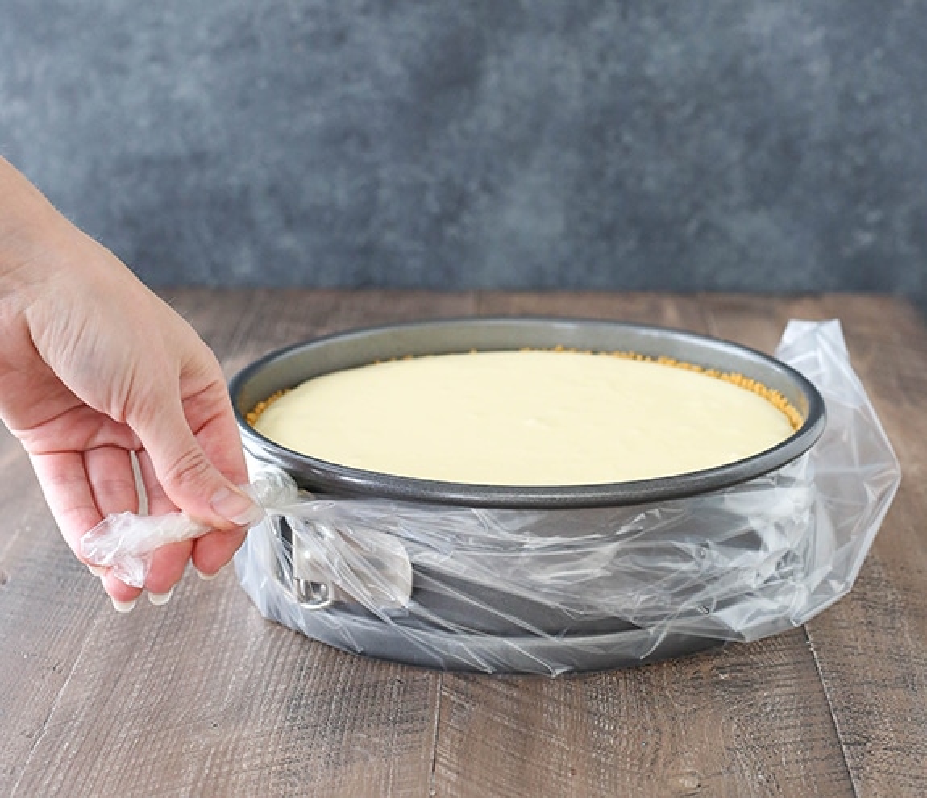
Input: Can you tell how far the cheesecake batter is from the camera in centimetres? Digits only.
Output: 85.2
Input: Check which of the plastic liner and the point at (519, 402) is farther from the camera.
Output: point at (519, 402)
Input: What is the depth value of the point at (823, 360) in centimetres? Digits only.
Output: 93.6
Input: What is the direct line distance between the cheesecake batter at (526, 418) and the plastic liner at (581, 553) in centimetres? Digits only.
Output: 12.5
Input: In three-dimensional space, how far apart are the point at (519, 402) and the point at (103, 665) in centimetres? Digits only.
Output: 22.2
Input: At what distance from the camera does the point at (103, 665) appear in centimetres? Digits only.
Output: 77.0
Input: Depth reading at the point at (436, 613) in centimetres? Digits only.
Output: 75.4
